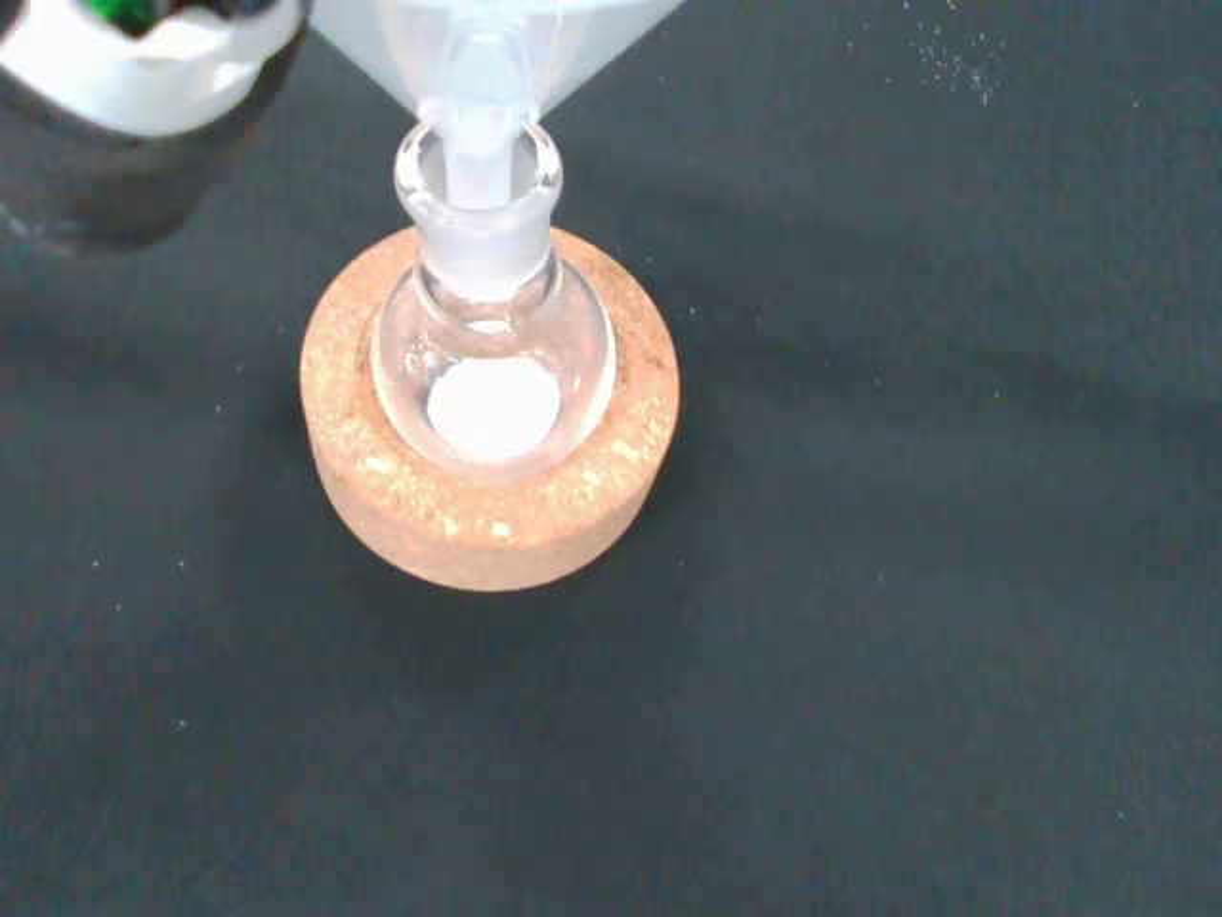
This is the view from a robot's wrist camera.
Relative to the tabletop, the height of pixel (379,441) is 2.9 centimetres.
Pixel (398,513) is 2.7 centimetres above the tabletop.
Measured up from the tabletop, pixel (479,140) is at 9.8 centimetres.
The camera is 24.1 centimetres above the tabletop.
